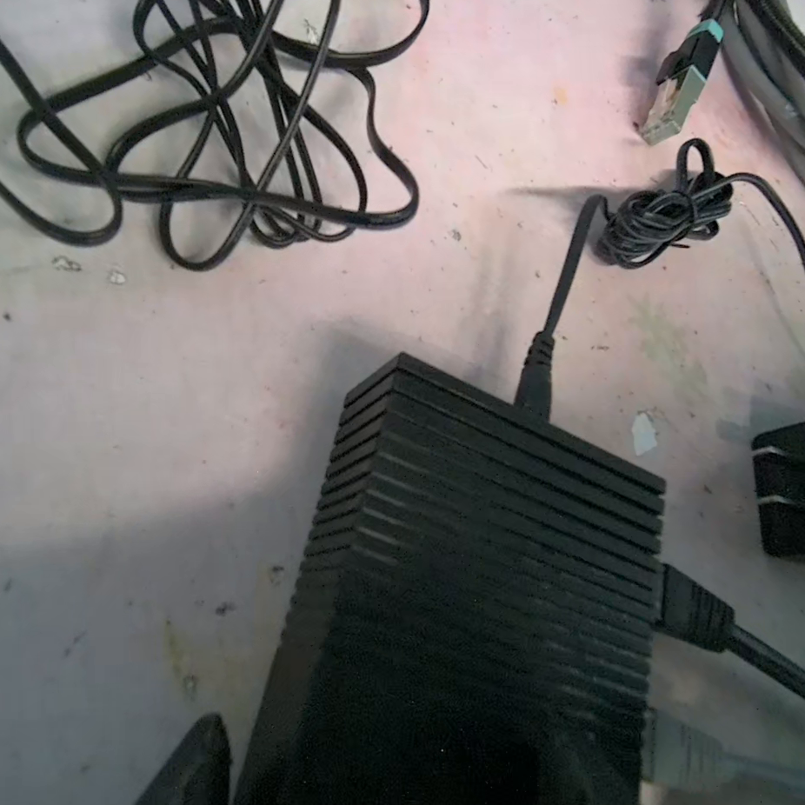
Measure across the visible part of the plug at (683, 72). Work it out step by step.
Actual size: about 4.5 cm
Edges: (648, 144), (710, 19)
Size in the image = sqrt((710 - 648)^2 + (144 - 19)^2) = 140 px
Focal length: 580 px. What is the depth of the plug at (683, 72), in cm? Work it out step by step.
Distance from the camera = focal length * actual size / size in the image = 580 * 4.5 / 140 = 18.6 cm
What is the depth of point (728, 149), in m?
0.22
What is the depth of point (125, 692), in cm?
10.0
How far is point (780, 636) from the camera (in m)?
0.17
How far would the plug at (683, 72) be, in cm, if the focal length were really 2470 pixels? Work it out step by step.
Distance from the camera = focal length * actual size / size in the image = 2470 * 4.5 / 140 = 79.4 cm
